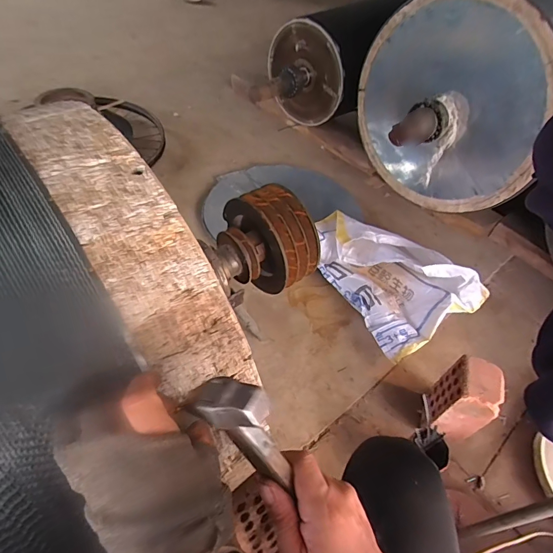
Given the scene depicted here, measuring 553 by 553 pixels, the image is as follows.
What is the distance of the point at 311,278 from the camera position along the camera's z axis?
117.1cm

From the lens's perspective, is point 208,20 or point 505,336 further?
point 208,20

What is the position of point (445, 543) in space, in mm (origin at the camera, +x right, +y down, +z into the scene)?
(192, 303, 439)

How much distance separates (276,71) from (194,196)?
23.23 inches

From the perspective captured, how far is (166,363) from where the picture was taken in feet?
1.127

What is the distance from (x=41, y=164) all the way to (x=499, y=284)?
4.090 ft

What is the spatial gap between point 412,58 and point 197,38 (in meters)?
1.364

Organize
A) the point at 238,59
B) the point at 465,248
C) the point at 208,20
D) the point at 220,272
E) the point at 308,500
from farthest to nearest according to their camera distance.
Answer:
the point at 208,20, the point at 238,59, the point at 465,248, the point at 220,272, the point at 308,500

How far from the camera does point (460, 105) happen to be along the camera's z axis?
3.363ft

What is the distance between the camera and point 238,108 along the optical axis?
167.5 cm

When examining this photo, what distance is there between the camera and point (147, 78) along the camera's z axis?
179.6 cm

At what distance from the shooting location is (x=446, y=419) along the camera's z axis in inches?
32.94

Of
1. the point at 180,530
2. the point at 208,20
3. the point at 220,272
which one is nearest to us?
the point at 180,530

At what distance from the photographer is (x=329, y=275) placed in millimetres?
1123

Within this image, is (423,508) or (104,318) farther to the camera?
(423,508)

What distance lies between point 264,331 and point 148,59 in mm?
1571

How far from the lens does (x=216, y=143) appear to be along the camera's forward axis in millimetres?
1499

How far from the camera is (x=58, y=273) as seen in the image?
1.029ft

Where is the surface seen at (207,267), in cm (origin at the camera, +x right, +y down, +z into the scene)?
(-6.6, -0.9, 37.3)

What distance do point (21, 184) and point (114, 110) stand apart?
1325mm

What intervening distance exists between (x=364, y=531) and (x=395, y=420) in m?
0.667

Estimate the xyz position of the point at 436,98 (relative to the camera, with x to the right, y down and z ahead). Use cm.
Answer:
(41.5, -46.0, 99.9)
